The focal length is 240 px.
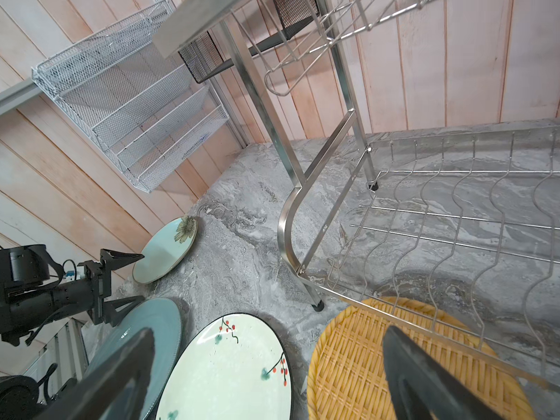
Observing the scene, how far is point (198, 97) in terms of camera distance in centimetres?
65.0

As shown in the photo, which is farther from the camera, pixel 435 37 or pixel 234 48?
pixel 435 37

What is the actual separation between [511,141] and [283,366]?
0.457 metres

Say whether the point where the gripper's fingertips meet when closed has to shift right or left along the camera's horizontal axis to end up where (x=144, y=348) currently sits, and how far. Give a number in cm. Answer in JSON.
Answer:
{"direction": "left", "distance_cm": 4.3}

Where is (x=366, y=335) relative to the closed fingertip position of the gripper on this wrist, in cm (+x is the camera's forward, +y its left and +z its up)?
(17.9, -10.3, -8.4)

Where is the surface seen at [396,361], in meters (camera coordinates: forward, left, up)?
(0.088, -0.042, -0.051)

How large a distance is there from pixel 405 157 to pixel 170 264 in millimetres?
557

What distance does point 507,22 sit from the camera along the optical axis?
0.356 m

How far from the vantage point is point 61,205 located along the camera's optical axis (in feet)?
1.830

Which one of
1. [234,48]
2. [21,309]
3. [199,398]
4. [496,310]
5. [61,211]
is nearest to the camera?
[234,48]

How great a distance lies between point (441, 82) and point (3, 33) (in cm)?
88.2

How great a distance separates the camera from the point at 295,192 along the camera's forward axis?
10.88 inches

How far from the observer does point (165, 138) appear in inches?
24.49

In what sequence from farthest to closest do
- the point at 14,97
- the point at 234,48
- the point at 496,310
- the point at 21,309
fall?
the point at 14,97 > the point at 21,309 > the point at 496,310 > the point at 234,48

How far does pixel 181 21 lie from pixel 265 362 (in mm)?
339

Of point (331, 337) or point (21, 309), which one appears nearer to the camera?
point (331, 337)

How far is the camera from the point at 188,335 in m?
0.398

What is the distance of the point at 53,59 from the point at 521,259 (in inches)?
30.68

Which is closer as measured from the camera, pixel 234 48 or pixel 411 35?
pixel 234 48

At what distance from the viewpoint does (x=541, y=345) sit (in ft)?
0.739

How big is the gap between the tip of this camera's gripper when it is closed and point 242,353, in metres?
0.273

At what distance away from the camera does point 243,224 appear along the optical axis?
540mm

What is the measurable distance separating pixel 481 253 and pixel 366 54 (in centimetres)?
39.9

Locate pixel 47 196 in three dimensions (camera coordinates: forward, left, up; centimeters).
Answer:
(53.7, 56.2, 3.0)

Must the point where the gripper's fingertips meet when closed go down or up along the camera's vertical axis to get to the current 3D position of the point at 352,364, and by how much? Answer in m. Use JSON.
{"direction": "down", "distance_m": 0.107}

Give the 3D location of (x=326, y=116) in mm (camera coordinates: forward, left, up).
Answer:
(634, -121, 236)

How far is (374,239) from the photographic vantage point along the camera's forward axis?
0.368 metres
